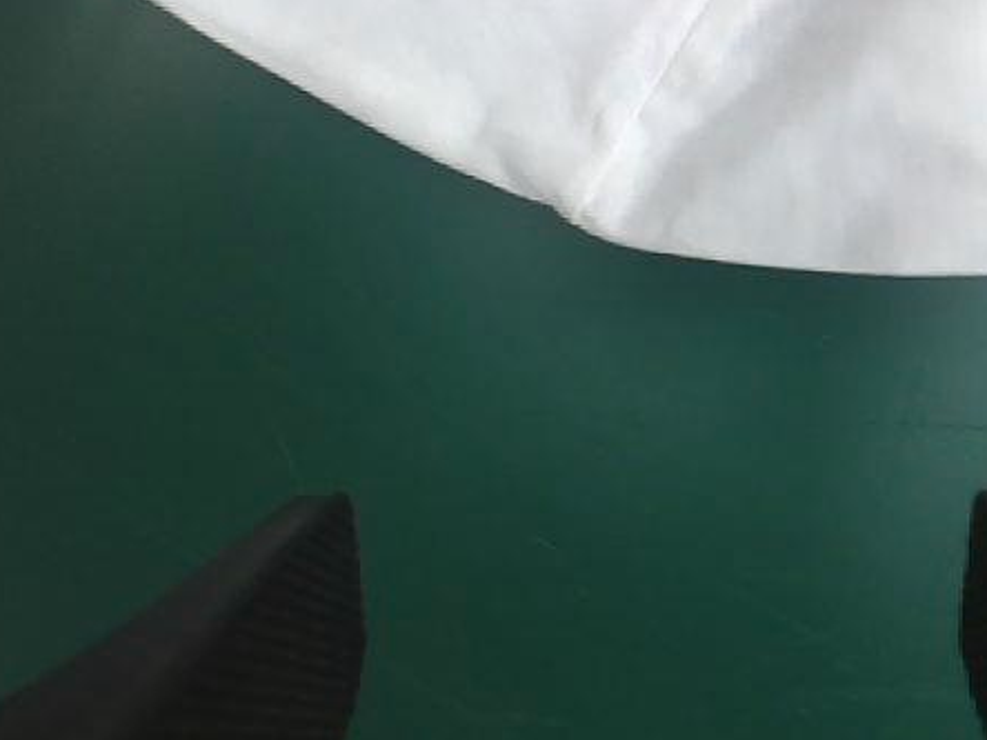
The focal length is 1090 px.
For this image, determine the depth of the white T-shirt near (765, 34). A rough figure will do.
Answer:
around 212 millimeters
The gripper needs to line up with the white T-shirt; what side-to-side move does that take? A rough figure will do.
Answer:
right by 22 millimeters
